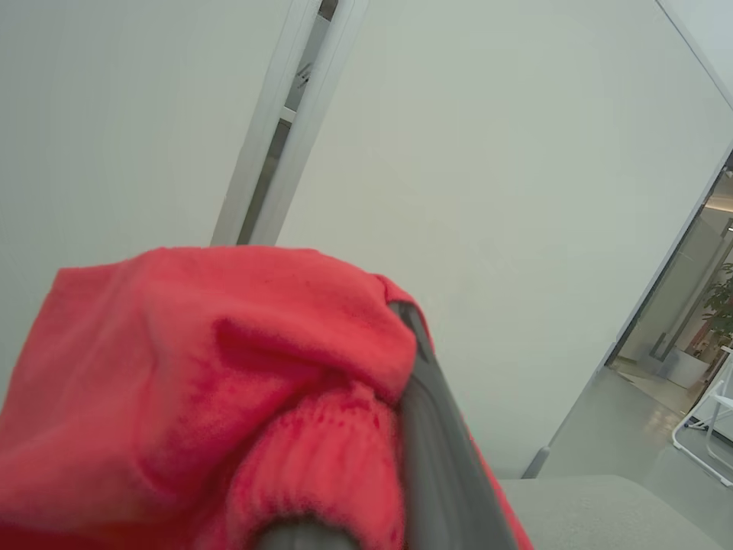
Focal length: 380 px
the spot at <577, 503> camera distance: 576 millimeters
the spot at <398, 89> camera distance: 567 millimeters
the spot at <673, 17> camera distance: 652 millimeters
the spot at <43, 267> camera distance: 494 millimeters
